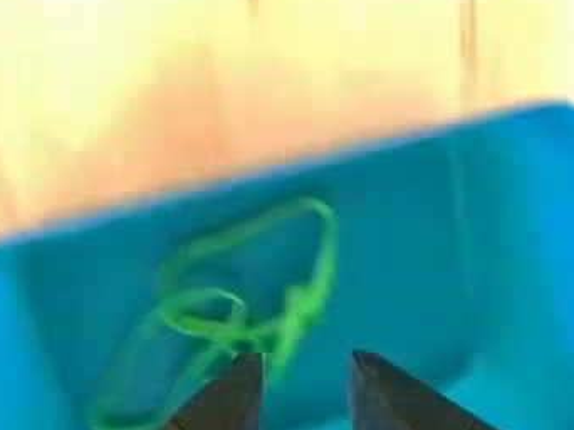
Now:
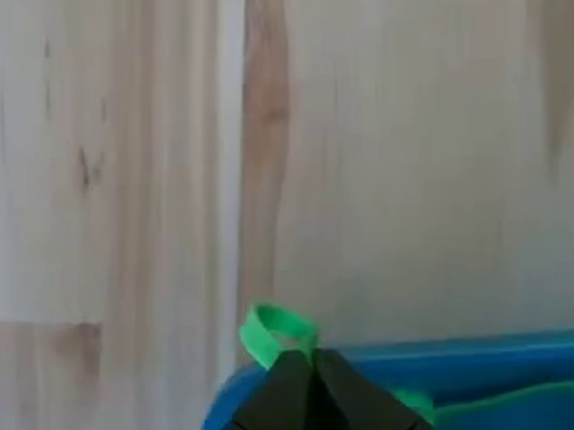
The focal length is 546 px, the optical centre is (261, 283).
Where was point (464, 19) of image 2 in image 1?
out of view
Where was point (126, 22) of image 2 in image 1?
out of view
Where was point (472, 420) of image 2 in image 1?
[227, 261]
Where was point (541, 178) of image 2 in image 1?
[249, 12]
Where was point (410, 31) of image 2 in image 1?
out of view
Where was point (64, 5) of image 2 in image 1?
out of view
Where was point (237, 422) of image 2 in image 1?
on the gripper
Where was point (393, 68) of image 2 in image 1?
out of view
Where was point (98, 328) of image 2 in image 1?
out of view
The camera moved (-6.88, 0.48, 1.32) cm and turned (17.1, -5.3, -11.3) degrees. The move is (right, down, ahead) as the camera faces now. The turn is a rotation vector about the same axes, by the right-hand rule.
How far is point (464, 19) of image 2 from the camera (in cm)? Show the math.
Same point in image 1: out of view, so can't triangulate
Depth: about 18.1 cm
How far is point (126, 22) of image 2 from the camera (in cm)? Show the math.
Same point in image 1: out of view, so can't triangulate
Depth: about 17.7 cm
